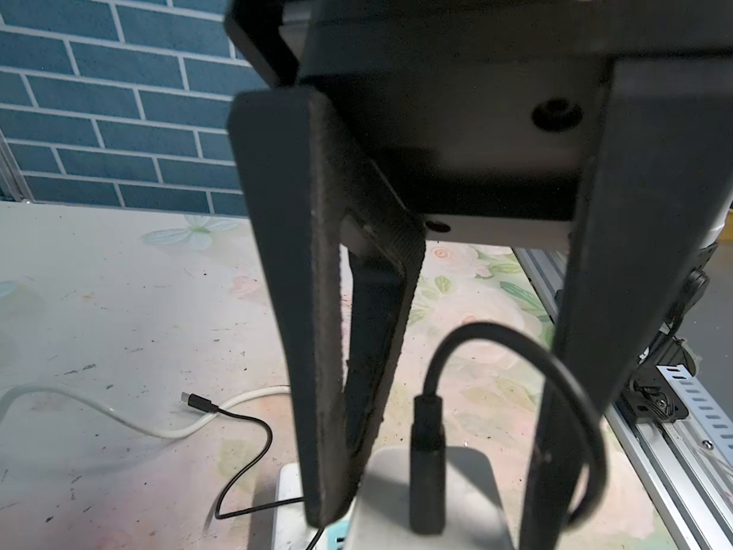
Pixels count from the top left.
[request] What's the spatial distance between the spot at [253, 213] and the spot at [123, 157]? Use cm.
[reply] 66.0 cm
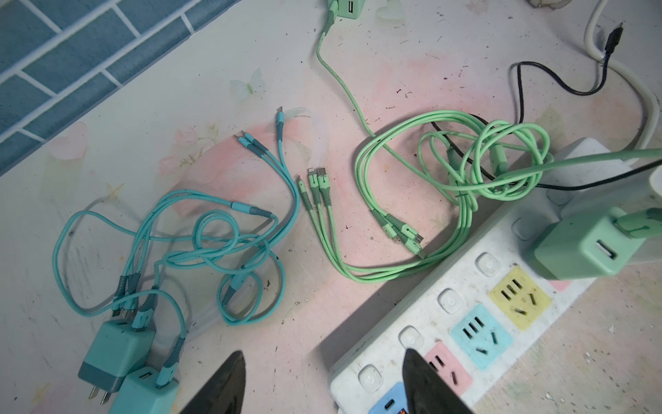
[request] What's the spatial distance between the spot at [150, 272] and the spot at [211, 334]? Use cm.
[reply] 9.3 cm
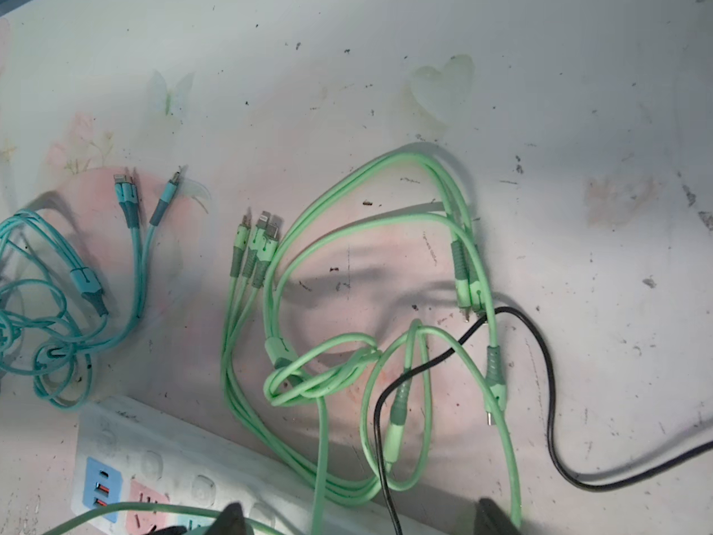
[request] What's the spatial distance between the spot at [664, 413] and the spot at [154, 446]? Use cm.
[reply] 28.1 cm
